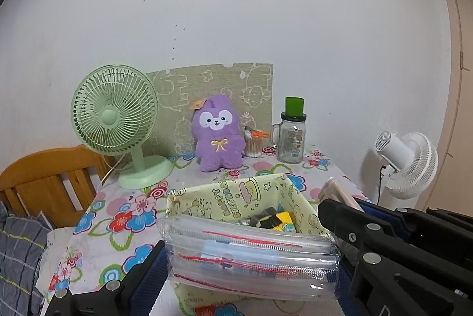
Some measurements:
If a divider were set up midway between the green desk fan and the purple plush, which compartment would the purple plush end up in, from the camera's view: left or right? right
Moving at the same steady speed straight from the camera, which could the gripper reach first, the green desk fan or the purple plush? the green desk fan
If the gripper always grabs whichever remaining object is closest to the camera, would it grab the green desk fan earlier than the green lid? yes
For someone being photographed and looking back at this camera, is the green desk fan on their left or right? right
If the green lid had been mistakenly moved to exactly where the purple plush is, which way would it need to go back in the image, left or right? right
